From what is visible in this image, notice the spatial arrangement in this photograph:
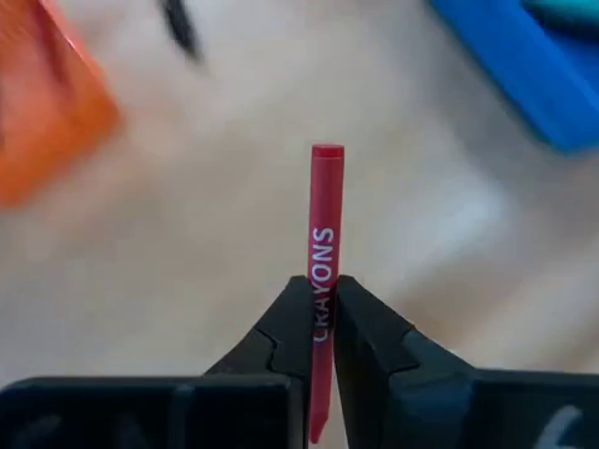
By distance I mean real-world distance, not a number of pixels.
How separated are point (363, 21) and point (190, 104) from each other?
0.366ft

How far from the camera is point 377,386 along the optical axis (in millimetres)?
62

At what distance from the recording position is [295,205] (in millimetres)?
225

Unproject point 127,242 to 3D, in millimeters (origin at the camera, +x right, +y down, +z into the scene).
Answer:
(-98, 10, 227)

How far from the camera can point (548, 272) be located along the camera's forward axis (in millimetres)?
213

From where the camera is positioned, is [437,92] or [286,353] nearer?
[286,353]

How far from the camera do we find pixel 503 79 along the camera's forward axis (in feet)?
0.700

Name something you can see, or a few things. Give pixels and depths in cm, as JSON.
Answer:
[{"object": "red crayon", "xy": [322, 251], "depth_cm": 9.2}]

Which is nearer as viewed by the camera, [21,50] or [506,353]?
[506,353]

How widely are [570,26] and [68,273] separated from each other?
311 mm

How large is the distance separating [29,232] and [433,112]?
0.243 m

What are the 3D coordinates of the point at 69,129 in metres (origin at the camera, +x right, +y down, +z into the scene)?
(-0.126, -0.052, 0.215)

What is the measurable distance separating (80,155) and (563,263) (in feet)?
0.901

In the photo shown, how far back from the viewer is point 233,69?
23.6cm

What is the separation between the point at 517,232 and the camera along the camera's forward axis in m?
0.216

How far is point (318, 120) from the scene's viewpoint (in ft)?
0.755

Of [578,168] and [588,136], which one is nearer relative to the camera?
[588,136]

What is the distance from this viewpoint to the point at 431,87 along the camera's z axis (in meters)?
0.229
